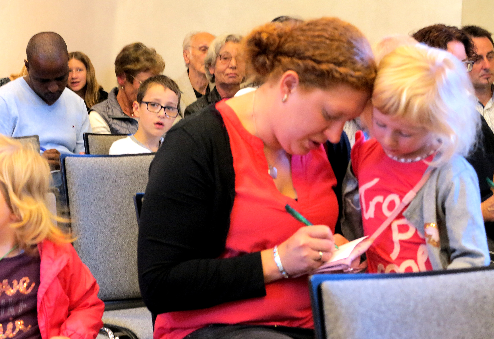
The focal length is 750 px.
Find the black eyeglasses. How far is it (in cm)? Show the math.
Position in the image: (158, 107)
Opposite edges: (141, 103), (178, 114)
Size in the image = sqrt((178 - 141)**2 + (114 - 103)**2) = 39 px
True size ~ 13.8 cm
Distance from the camera = focal length * true size / size in the image = 750 * 13.8 / 39 = 265.4 cm
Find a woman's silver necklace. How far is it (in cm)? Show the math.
Position in the image: (269, 166)
Opposite edges: (254, 91), (275, 177)
Size in the image = sqrt((275 - 254)**2 + (177 - 91)**2) = 89 px
True size ~ 16.1 cm
Distance from the camera = focal length * true size / size in the image = 750 * 16.1 / 89 = 135.7 cm
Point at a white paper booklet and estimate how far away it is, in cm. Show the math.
Position in the image: (345, 250)
Opposite edges: (325, 263), (368, 235)
Size in the image = sqrt((368 - 325)**2 + (263 - 235)**2) = 51 px
True size ~ 8.7 cm
Distance from the camera = focal length * true size / size in the image = 750 * 8.7 / 51 = 127.9 cm
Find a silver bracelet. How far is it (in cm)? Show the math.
Position in the image: (279, 263)
Opposite edges: (273, 248), (287, 278)
Size in the image = sqrt((287 - 273)**2 + (278 - 248)**2) = 33 px
True size ~ 5.6 cm
Distance from the camera = focal length * true size / size in the image = 750 * 5.6 / 33 = 127.3 cm
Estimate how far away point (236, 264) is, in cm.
125.7
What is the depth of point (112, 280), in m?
1.671
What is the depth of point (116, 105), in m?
3.221
